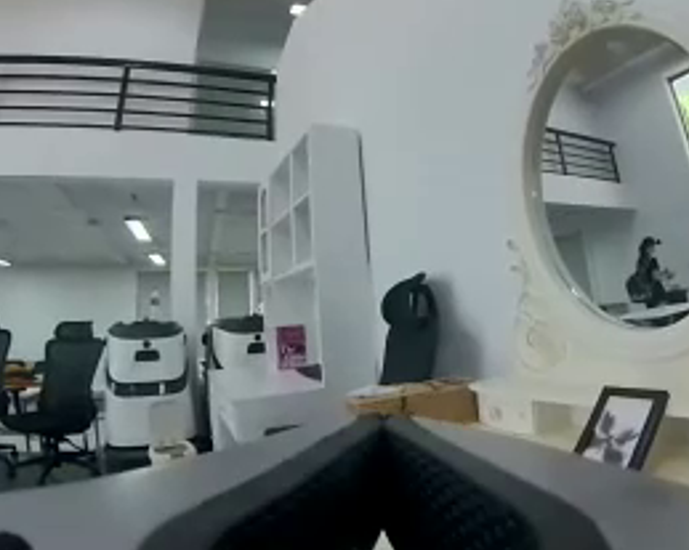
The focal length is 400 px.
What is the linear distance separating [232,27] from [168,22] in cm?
85.6

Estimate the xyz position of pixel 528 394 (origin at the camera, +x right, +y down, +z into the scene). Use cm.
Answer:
(35.5, 24.2, 73.5)

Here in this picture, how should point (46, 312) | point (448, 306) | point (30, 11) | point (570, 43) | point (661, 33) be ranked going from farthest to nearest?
point (46, 312)
point (30, 11)
point (448, 306)
point (570, 43)
point (661, 33)

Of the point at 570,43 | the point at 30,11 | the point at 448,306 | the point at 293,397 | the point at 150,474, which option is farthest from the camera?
the point at 30,11

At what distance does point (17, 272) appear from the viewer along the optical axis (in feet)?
16.791

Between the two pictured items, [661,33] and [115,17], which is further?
[115,17]

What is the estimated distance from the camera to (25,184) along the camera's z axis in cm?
372.4

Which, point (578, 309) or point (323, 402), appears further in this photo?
point (323, 402)

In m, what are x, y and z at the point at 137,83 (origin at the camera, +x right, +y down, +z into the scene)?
(-2.180, -1.913, 3.655)

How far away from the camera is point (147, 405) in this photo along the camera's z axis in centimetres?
268.6

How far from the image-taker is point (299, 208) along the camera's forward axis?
1910 millimetres

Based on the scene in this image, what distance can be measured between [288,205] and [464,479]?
81.81 inches

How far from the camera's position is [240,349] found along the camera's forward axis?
2955mm

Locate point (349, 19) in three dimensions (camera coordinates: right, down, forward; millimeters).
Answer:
(9, -1390, 1935)

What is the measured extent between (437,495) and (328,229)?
5.497 feet

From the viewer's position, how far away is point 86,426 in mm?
2859

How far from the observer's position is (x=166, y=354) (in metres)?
2.768

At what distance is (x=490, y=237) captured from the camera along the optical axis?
3.364ft

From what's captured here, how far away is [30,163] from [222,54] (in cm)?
257.3

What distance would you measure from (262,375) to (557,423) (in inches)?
66.01

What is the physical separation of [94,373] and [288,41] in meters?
3.427

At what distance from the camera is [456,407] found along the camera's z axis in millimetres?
888
